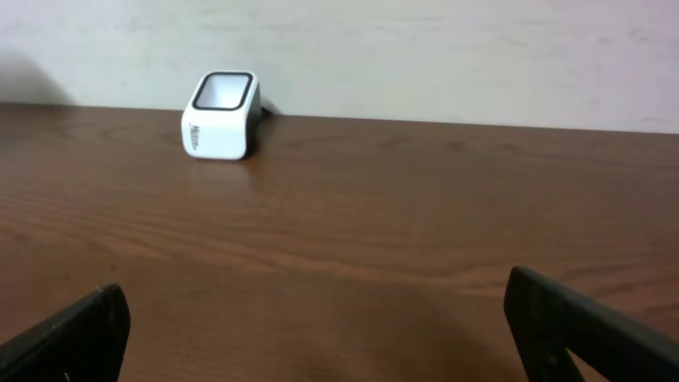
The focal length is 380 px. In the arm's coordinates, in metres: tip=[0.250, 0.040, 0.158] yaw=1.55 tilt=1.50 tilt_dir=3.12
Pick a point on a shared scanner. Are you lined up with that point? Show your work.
Shared scanner: at (221, 113)
Where the gripper would land if lowered vertically: below the picture
Gap right in the picture ≈ -0.113 m
Gap up in the picture ≈ 0.386 m
Picture right, in the arm's axes = (cos(yaw), sin(yaw)) = (cos(1.55), sin(1.55)) = (0.021, 1.000)
Picture up, in the arm's axes = (-sin(yaw), cos(yaw)) = (-1.000, 0.021)
Move = gap right · picture right + gap up · picture up = -0.113 · (0.021, 1.000) + 0.386 · (-1.000, 0.021) = (-0.388, -0.105) m
Goal = tip + move = (0.250, 0.040) + (-0.388, -0.105) = (-0.138, -0.065) m
Distance to move = √((-0.388)² + (-0.105)²) = 0.402 m
Lined up (within 0.02 m)? 0.402 ≥ 0.02, so no
